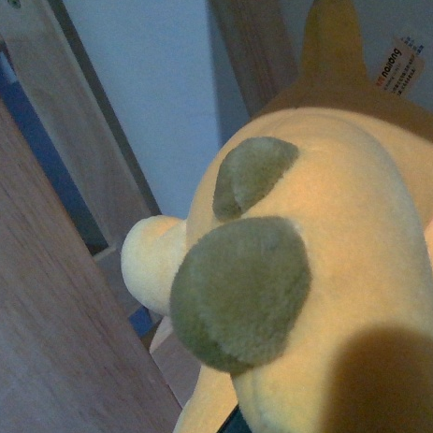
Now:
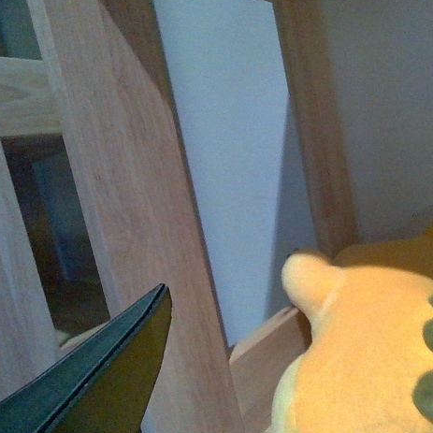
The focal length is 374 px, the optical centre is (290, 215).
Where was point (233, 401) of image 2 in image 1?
[166, 398]
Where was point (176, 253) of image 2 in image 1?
[3, 215]
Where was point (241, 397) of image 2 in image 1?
[179, 389]
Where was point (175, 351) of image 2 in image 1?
[42, 364]
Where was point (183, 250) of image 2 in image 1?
[18, 207]
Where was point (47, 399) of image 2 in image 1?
on the gripper
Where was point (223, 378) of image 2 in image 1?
[142, 375]
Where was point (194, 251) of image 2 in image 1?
[43, 205]
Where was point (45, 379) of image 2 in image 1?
on the gripper
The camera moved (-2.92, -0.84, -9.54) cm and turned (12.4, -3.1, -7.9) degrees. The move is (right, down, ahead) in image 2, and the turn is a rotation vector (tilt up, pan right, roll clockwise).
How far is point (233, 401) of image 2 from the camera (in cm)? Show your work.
Match in image 1: (166, 398)
Lens distortion: small
With the camera's turn undone = (166, 398) rotated by (-12.4, 3.1, 7.9) degrees = (140, 486)
Shift in x = 140 - 233 = -93 px
Pixels from centre = 140 - 290 = -150 px
Depth = (focal length * move right - pixels from centre * move ahead) / shift = (374 * (-2.92) - (-150) * (-9.54)) / (-93) = (-1092.08 - 1431) / (-93) = -2523.08 / (-93) = 27.1 cm
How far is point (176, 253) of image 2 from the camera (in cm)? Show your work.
Match in image 1: (3, 215)
Lens distortion: too large to triangulate
Estimated depth ≈ 24.0 cm
